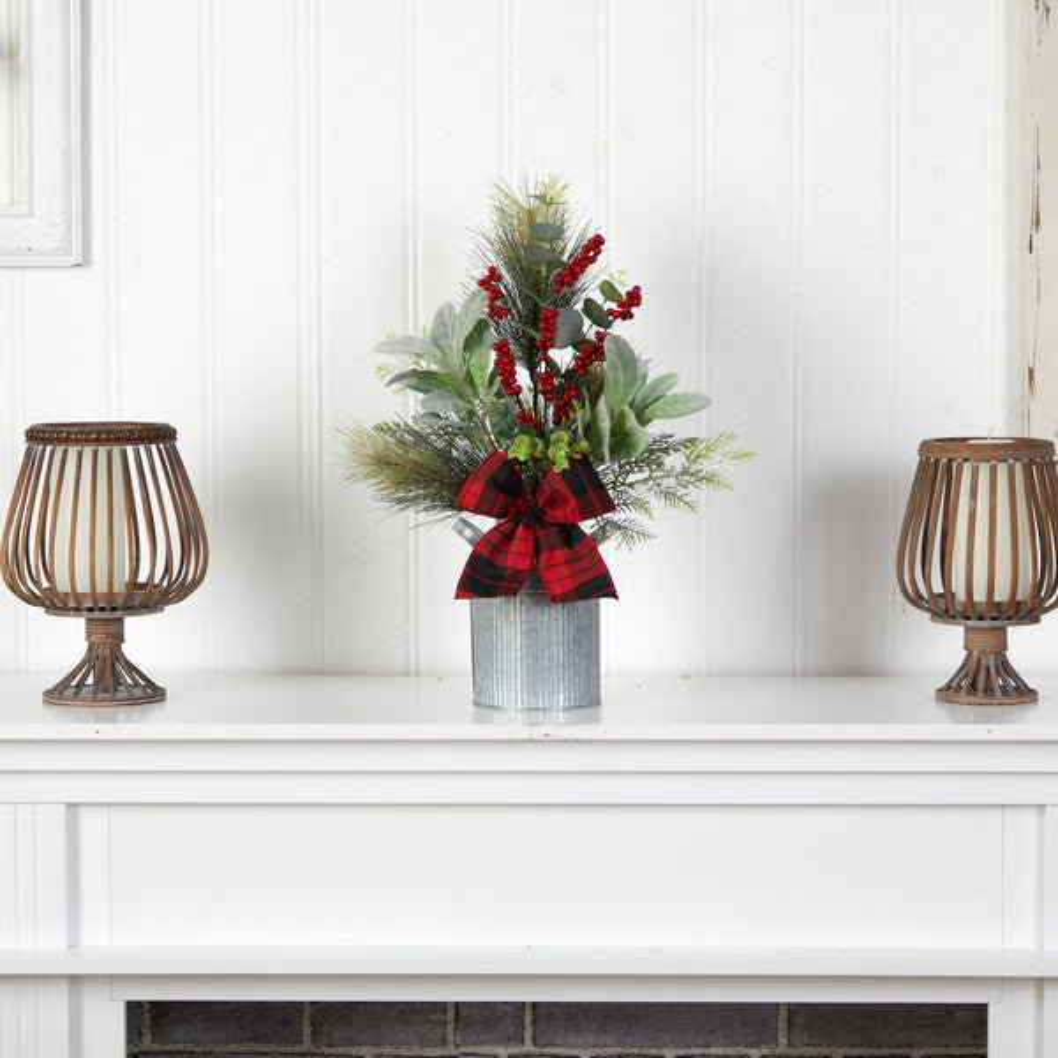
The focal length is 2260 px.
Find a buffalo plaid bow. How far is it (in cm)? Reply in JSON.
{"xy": [535, 533], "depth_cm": 208.0}
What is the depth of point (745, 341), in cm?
236.7
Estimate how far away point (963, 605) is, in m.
2.134
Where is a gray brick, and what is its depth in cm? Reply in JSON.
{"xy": [655, 1025], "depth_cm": 242.0}
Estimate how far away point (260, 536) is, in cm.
239.2
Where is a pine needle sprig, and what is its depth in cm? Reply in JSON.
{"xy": [411, 464], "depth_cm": 212.9}
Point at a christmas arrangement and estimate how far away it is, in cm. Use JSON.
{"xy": [536, 409], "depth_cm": 211.2}
